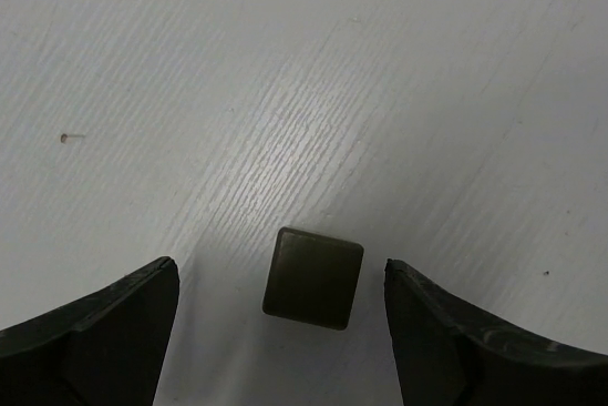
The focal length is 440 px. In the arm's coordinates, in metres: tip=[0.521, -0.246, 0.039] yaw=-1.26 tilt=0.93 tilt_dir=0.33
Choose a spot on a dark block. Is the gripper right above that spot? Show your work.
Dark block: pixel (315, 272)
Where the gripper would land: (279, 269)
Offset right in the image ~ 0.012 m
Offset up in the image ~ -0.001 m
Image right, in the arm's axes = (cos(yaw), sin(yaw)) = (cos(-1.26), sin(-1.26)) = (0.306, -0.952)
Image up, in the arm's axes = (-sin(yaw), cos(yaw)) = (0.952, 0.306)
Move = offset right * image right + offset up * image up = 0.012 * (0.306, -0.952) + (-0.001) * (0.952, 0.306) = (0.003, -0.012) m
Target = tip + move = (0.521, -0.246) + (0.003, -0.012) = (0.524, -0.258) m
Length of the move = sqrt(0.003**2 + (-0.012)**2) = 0.012 m
Lined up (within 0.02 m)? 0.012 < 0.02, so yes
